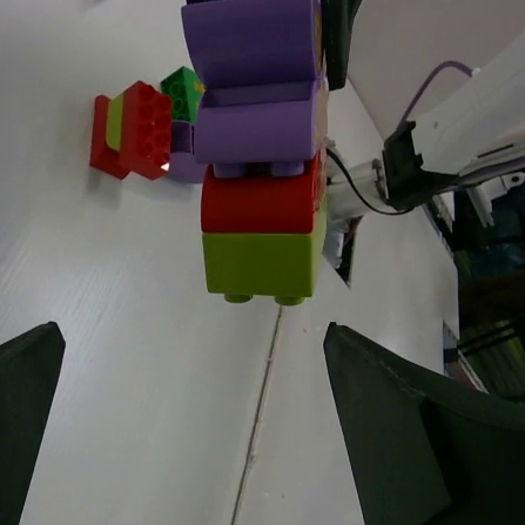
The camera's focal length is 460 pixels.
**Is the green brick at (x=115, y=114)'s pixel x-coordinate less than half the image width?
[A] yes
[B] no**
[A]

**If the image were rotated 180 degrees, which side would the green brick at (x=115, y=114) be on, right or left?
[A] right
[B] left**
[A]

